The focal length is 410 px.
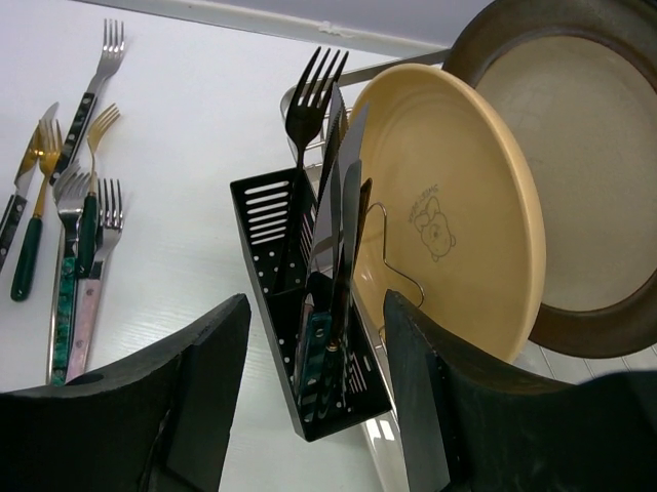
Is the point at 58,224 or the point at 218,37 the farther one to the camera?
the point at 218,37

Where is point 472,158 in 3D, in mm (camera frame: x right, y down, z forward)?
(77, -49, 218)

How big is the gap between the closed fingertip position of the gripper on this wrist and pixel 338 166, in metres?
0.06

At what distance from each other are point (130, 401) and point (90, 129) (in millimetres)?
459

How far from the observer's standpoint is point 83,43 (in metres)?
0.48

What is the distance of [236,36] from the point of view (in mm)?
491

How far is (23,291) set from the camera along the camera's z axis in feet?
1.20

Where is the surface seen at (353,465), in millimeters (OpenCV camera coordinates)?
(19, 179, 332)

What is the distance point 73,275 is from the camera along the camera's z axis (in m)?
0.37

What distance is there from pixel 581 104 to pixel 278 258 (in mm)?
240

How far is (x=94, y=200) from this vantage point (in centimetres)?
39.5

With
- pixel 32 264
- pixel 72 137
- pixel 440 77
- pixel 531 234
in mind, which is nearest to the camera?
pixel 531 234

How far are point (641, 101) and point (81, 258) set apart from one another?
0.43 metres

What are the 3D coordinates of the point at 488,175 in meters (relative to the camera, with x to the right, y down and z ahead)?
(0.082, -0.038, 0.209)

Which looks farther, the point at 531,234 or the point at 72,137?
the point at 72,137

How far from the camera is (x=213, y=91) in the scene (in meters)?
0.46

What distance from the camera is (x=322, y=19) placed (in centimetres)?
51.6

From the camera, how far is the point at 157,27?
49.1 cm

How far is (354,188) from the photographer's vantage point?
0.18m

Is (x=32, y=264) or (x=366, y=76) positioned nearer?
(x=366, y=76)

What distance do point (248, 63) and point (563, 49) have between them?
0.36 meters

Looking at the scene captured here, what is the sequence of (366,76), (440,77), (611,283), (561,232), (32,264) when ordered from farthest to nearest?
(32,264) → (366,76) → (561,232) → (611,283) → (440,77)

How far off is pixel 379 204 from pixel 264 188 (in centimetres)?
8.9

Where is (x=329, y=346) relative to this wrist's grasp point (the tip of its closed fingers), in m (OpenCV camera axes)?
(0.004, 0.041, 0.098)

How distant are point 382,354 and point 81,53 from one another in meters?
0.49

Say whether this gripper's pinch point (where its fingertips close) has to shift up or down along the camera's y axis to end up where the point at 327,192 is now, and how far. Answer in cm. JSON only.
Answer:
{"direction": "up", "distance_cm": 4.5}

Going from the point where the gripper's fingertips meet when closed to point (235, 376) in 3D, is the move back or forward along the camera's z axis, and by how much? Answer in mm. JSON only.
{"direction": "back", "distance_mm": 24}
